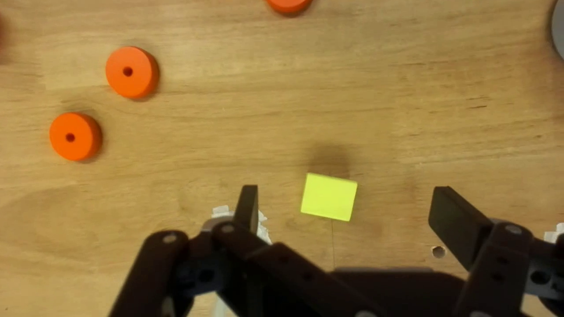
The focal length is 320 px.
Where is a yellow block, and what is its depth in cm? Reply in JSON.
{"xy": [328, 197], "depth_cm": 21.8}
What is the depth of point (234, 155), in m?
0.249
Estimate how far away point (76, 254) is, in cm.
27.0
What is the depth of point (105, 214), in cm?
26.4
